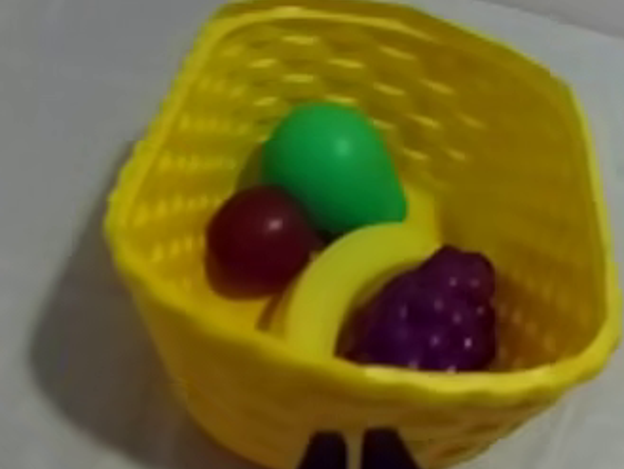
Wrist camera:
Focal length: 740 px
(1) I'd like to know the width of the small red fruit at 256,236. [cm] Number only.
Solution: 5.4
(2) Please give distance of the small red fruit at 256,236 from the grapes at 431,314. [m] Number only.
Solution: 0.094
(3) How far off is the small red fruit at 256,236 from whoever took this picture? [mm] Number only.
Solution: 335
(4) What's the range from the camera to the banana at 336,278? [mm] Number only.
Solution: 335
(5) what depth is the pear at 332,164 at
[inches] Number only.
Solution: 14.1
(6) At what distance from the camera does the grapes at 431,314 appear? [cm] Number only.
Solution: 28.7
